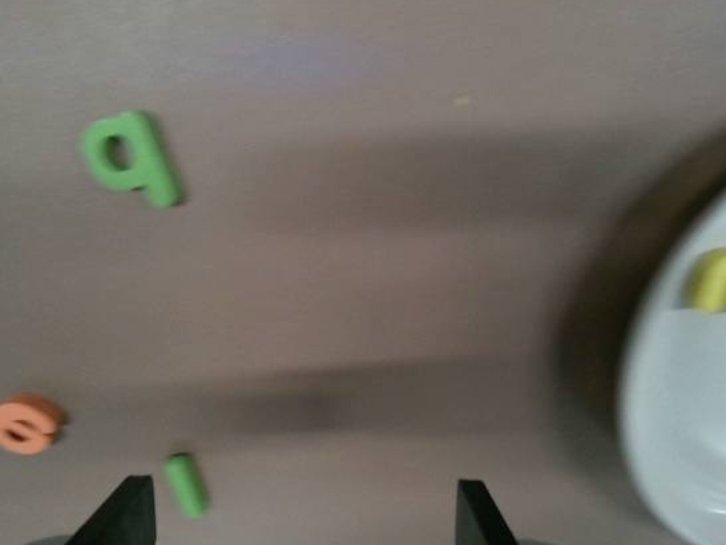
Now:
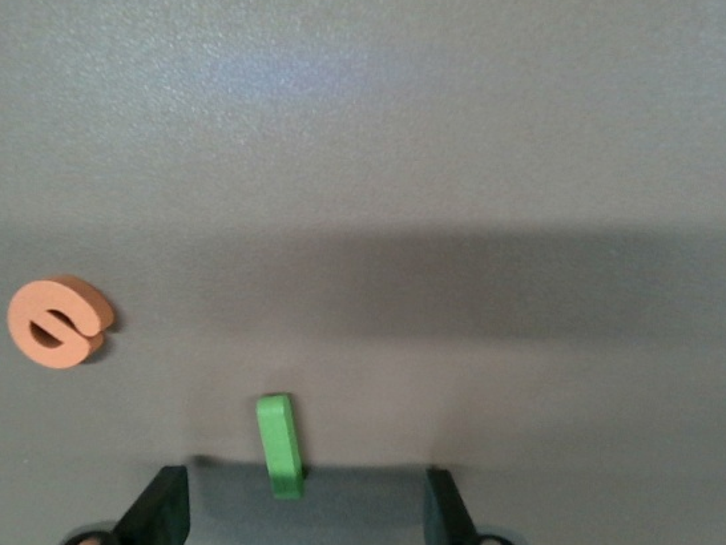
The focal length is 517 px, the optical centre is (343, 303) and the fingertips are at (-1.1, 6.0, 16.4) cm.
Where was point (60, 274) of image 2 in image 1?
[20, 393]
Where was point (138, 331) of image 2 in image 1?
[82, 422]
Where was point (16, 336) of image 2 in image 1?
out of view
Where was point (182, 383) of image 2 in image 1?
[117, 451]
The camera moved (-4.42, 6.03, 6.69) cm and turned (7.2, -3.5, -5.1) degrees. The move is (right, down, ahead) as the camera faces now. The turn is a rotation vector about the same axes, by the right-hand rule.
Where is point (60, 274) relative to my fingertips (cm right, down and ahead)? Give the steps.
In image 1: (20, 393)
Lens distortion: small
Without the rotation = (20, 393) rotated by (-7.2, 3.5, 5.1) degrees = (45, 429)
Parallax in y = 429 − 274 = 155 px
Pixels from centre = 429 − 303 = 126 px
Depth = (focal length × move down − pixels from centre × move ahead) / parallax = (517 × 6.03 − 126 × 6.69) / 155 = (3117.51 − 842.94) / 155 = 2274.57 / 155 = 14.7 cm
Right of the camera = (x − centre x) × depth / focal length = (60 − 343) × 14.7 / 517 = -8.0 cm
Down from the camera = (y − centre y) × depth / focal length = (274 − 303) × 14.7 / 517 = -0.8 cm
From the fingertips = (right, down, depth) − fingertips = (-8.0, -0.8, 14.7) − (-1.1, 6.0, 16.4) = (-6.9, -6.8, -1.7) cm
If I closed now, would that point be between the fingertips? no
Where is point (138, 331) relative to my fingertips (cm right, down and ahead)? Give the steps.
In image 1: (82, 422)
Lens distortion: small
Without the rotation = (82, 422) rotated by (-7.2, 3.5, 5.1) degrees = (100, 465)
Parallax in y = 465 − 331 = 134 px
Pixels from centre = 465 − 303 = 162 px
Depth = (focal length × move down − pixels from centre × move ahead) / parallax = (517 × 6.03 − 162 × 6.69) / 134 = (3117.51 − 1083.78) / 134 = 2033.73 / 134 = 15.2 cm
Right of the camera = (x − centre x) × depth / focal length = (138 − 343) × 15.2 / 517 = -6.0 cm
Down from the camera = (y − centre y) × depth / focal length = (331 − 303) × 15.2 / 517 = 0.8 cm
From the fingertips = (right, down, depth) − fingertips = (-6.0, 0.8, 15.2) − (-1.1, 6.0, 16.4) = (-4.9, -5.2, -1.2) cm
If I closed now, would that point be between the fingertips? no
